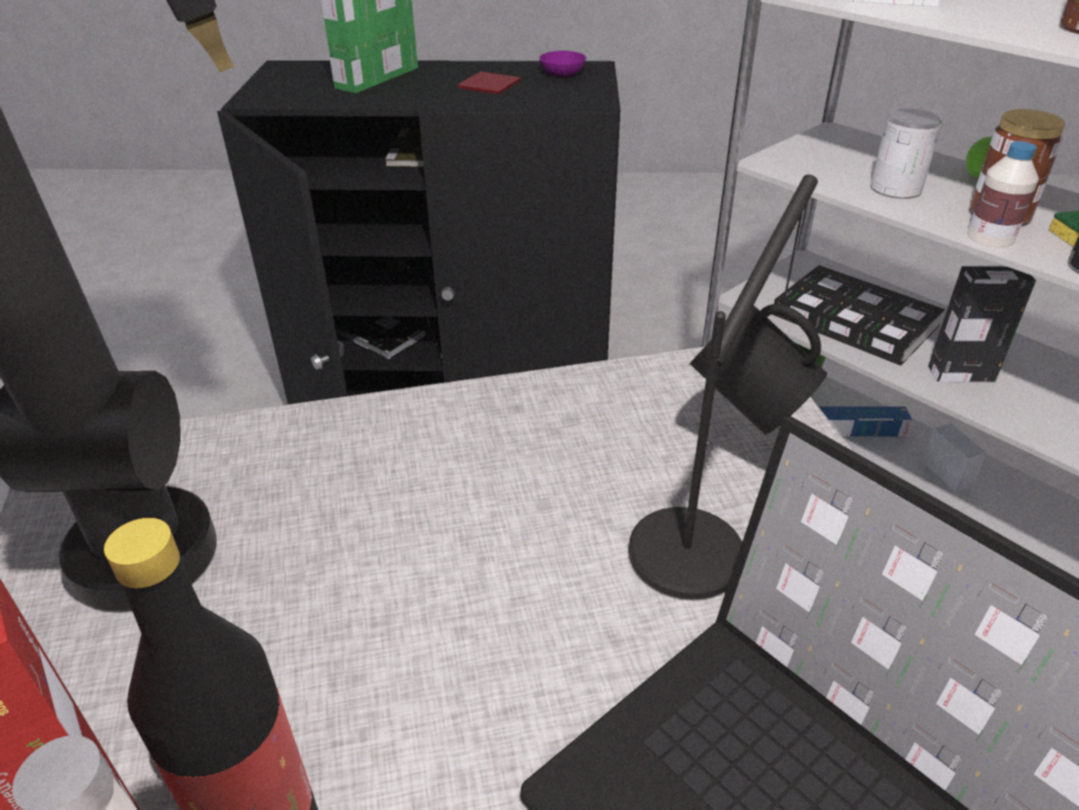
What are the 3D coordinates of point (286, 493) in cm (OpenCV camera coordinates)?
(-25.8, 9.0, 86.8)

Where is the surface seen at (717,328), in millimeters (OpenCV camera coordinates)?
(134, -57, 638)

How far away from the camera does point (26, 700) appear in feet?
1.25

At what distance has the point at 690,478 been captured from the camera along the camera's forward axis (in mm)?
881

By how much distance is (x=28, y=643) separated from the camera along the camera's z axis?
0.41m

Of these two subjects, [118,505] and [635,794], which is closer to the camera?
[635,794]

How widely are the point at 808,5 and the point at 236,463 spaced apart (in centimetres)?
95.0

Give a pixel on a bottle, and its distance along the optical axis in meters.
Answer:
(202, 688), 0.450 meters

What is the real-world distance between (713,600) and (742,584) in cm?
7.2

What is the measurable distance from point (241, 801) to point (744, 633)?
403 millimetres

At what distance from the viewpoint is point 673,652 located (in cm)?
71.5

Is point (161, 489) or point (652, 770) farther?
point (161, 489)

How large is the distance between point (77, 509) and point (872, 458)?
1303 millimetres

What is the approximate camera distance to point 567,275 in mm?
1788

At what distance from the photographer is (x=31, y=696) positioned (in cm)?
38.2

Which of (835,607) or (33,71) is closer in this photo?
(835,607)

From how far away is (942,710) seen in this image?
1.914 feet

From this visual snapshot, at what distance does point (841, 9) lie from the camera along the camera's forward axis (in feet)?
3.71
